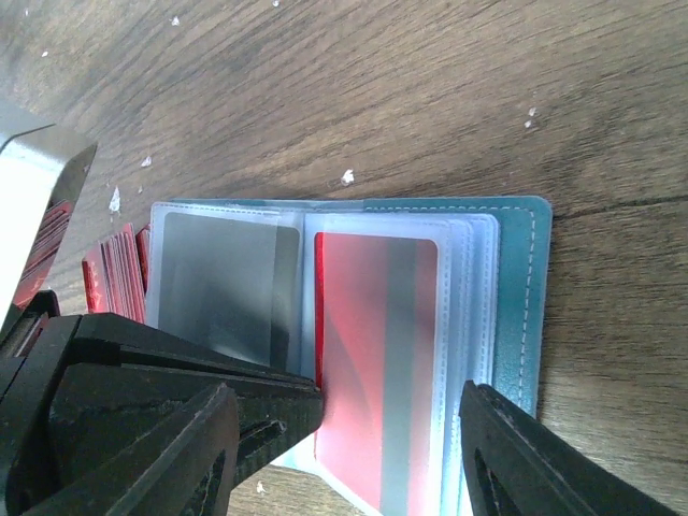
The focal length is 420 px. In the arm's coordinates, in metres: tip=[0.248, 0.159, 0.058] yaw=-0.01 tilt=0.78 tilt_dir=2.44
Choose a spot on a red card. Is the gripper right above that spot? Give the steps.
Red card: at (376, 356)
Going straight down, the gripper lands at: (411, 381)
Gap right in the picture ≈ -0.013 m
Gap up in the picture ≈ 0.005 m
Picture right, in the arm's axes = (cos(yaw), sin(yaw)) = (cos(-0.01), sin(-0.01)) = (1.000, -0.010)
Picture up, in the arm's axes = (-sin(yaw), cos(yaw)) = (0.010, 1.000)
Move = gap right · picture right + gap up · picture up = -0.013 · (1.000, -0.010) + 0.005 · (0.010, 1.000) = (-0.013, 0.005) m
Target = tip + move = (0.248, 0.159) + (-0.013, 0.005) = (0.235, 0.164) m
Length of the move = √((-0.013)² + 0.005²) = 0.014 m
Lined up (within 0.02 m)? 0.014 < 0.02, so yes
